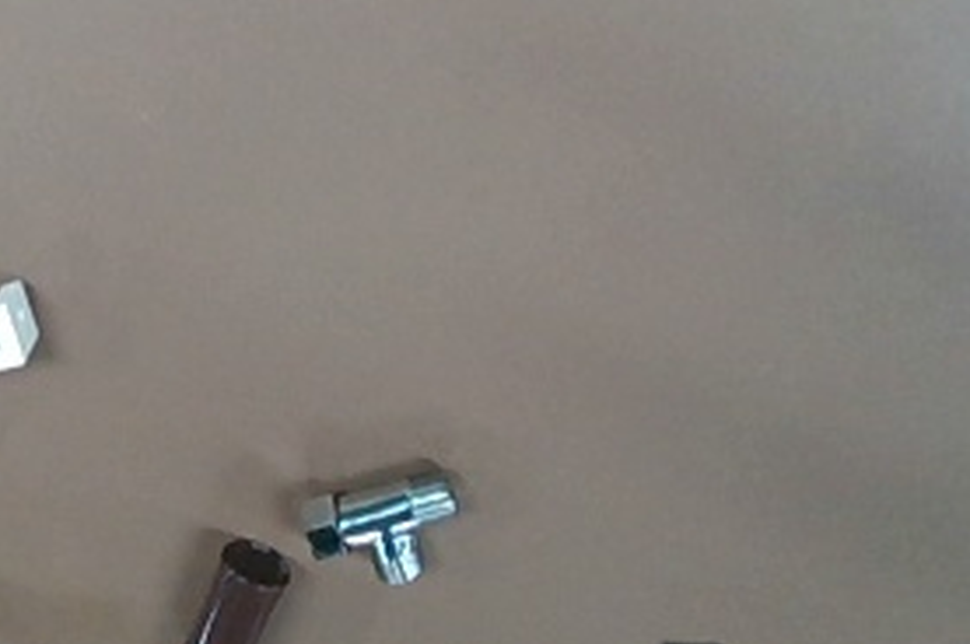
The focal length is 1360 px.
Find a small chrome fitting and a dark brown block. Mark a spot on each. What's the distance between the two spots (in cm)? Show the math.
Small chrome fitting: pixel (386, 519), depth ≈ 52.1 cm
Dark brown block: pixel (232, 624), depth ≈ 53.0 cm
Offset across the image ≈ 7.4 cm
Depth offset = 53.0 - 52.1 = 0.9 cm
Straight-line distance = √(offset across the image² + depth offset²) = √(7.4² + 0.9²) = 7.5 cm
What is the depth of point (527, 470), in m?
0.530
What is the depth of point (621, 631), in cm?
54.5
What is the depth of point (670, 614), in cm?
54.1
